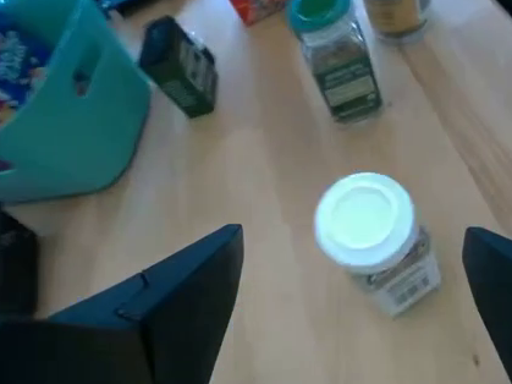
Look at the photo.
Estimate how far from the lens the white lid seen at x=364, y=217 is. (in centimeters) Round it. Approx. 18 cm
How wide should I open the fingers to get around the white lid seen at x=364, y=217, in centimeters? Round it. Approx. 4 cm
